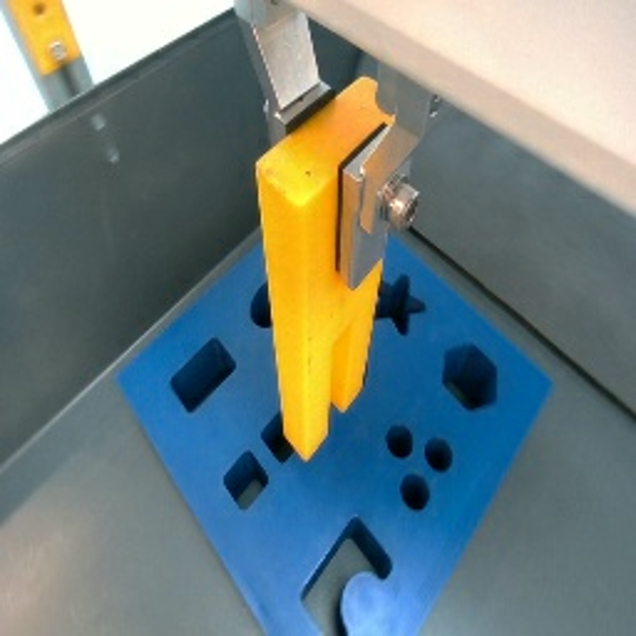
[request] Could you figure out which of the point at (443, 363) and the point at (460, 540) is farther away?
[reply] point at (443, 363)
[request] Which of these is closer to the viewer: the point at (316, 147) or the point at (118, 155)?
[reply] point at (316, 147)
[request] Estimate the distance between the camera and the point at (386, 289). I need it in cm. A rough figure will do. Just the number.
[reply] 32
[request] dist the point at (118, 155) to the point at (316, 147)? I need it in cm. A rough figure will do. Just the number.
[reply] 23
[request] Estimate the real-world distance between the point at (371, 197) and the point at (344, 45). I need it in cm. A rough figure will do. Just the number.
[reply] 35
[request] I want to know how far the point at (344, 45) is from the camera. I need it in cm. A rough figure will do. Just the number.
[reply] 41
